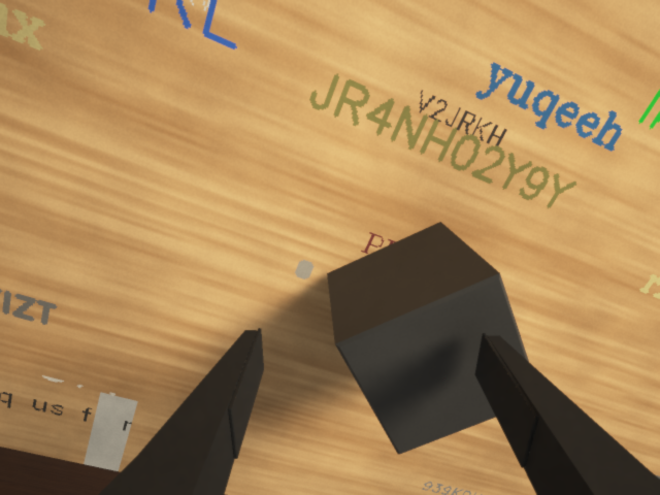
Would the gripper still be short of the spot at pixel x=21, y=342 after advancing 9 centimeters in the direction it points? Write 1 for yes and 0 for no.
0
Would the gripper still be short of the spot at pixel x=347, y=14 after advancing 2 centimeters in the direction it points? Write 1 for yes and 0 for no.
1
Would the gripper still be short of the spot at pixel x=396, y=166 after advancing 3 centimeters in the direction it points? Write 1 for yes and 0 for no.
1
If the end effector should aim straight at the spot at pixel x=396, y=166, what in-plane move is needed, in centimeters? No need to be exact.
Right by 1 centimeter; up by 5 centimeters.
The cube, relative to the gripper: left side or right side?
Right.
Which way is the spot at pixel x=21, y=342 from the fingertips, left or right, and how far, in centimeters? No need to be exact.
Left by 16 centimeters.
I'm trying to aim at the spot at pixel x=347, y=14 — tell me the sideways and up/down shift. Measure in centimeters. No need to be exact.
Left by 1 centimeter; up by 10 centimeters.
